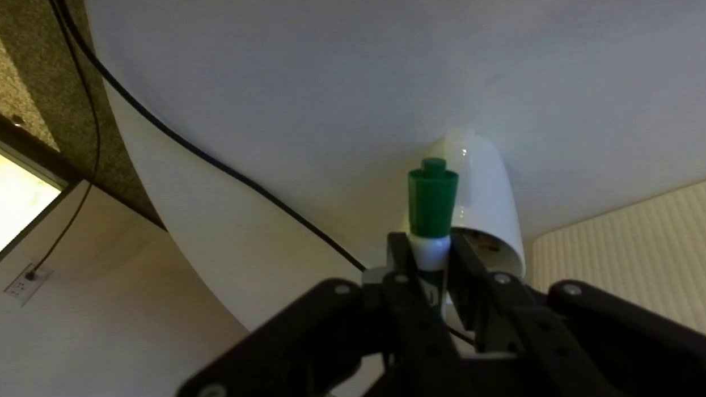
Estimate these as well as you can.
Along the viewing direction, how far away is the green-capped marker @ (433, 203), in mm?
I'd estimate 147 millimeters.
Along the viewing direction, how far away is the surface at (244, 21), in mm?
I'd estimate 298 millimeters.
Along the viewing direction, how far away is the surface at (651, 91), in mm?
I'd estimate 268 millimeters.
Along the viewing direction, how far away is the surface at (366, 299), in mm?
I'd estimate 125 millimeters.
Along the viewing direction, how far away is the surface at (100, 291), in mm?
I'd estimate 1463 millimeters.
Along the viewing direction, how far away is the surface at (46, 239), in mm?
I'd estimate 1423 millimeters.
